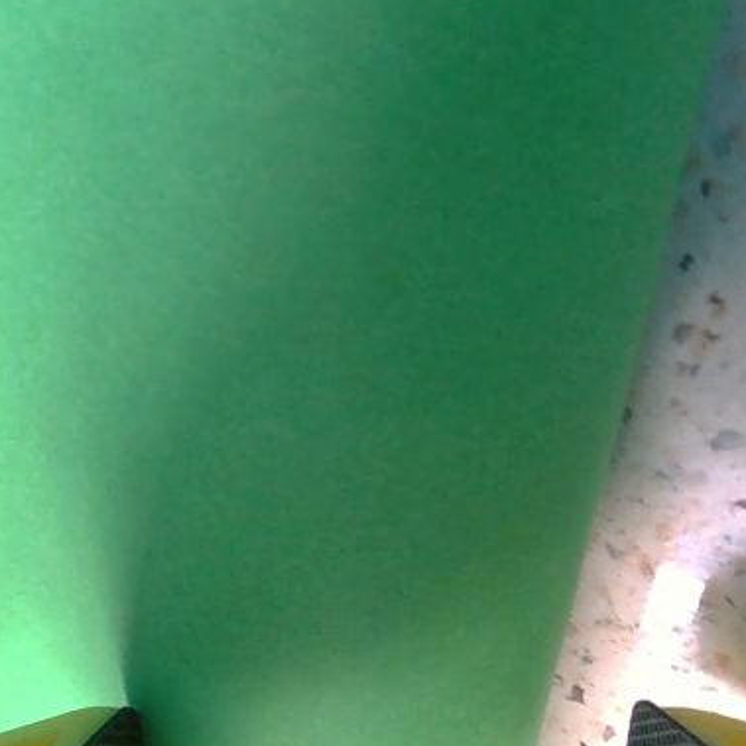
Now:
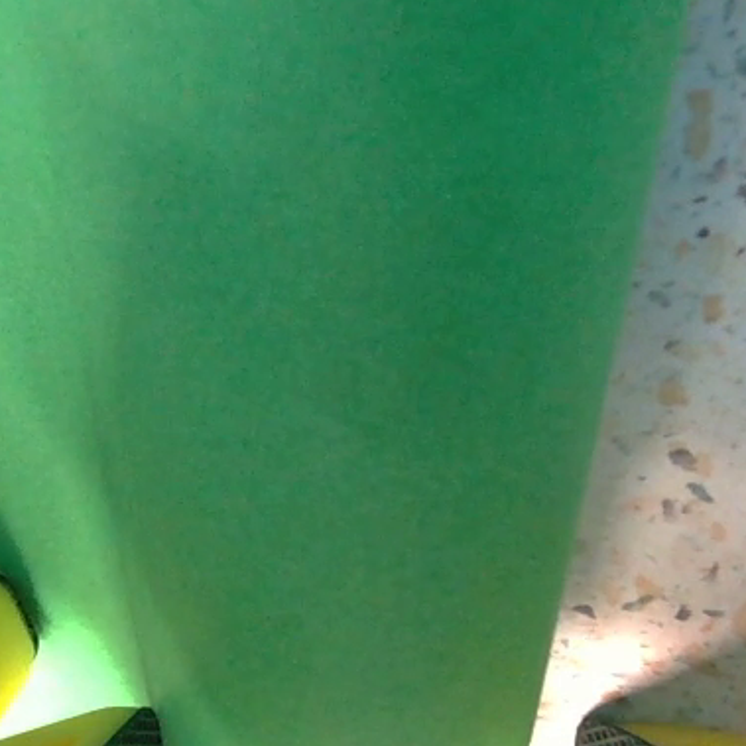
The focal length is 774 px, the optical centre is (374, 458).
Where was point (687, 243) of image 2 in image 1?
out of view
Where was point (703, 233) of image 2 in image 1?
out of view
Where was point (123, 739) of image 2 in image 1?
on the gripper
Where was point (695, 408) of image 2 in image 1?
out of view
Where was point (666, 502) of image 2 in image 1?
out of view
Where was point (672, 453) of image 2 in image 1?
out of view
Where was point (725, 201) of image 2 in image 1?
out of view
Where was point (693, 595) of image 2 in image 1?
out of view
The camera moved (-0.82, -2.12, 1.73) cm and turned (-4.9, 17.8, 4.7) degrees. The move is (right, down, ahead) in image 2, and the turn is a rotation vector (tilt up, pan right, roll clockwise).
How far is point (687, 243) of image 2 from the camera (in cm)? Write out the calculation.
Same point in image 1: out of view, so can't triangulate
Depth by eye ≈ 6.2 cm
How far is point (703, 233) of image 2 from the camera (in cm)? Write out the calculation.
Same point in image 1: out of view, so can't triangulate
Depth by eye ≈ 6.2 cm
